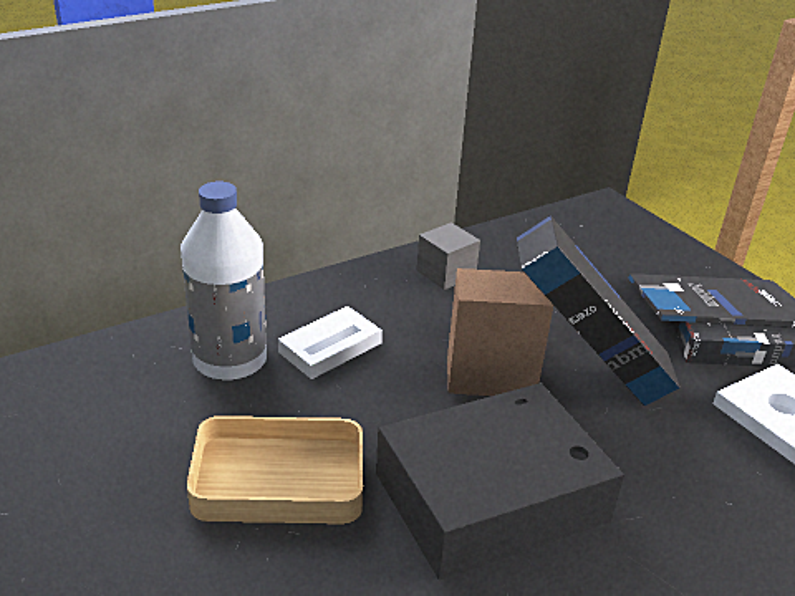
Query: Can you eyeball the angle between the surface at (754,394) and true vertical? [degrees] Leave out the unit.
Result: 90
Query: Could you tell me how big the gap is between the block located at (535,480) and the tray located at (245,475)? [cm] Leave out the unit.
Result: 1.1
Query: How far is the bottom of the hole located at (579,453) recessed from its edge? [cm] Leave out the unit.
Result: 0.5
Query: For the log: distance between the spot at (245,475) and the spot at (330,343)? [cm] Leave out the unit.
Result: 17.3
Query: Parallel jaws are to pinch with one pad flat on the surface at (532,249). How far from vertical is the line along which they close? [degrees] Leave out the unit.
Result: 43
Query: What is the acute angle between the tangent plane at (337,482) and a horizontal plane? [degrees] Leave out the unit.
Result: 0
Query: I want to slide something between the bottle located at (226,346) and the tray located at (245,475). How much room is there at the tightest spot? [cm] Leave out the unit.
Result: 7.3
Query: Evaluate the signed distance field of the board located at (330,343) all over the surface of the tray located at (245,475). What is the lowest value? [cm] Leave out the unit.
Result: 7.5
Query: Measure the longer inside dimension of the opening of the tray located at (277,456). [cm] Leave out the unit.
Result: 12.3
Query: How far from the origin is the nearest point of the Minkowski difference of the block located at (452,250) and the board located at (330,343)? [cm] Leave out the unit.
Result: 10.9
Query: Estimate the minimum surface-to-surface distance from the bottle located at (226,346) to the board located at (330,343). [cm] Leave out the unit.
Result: 1.0
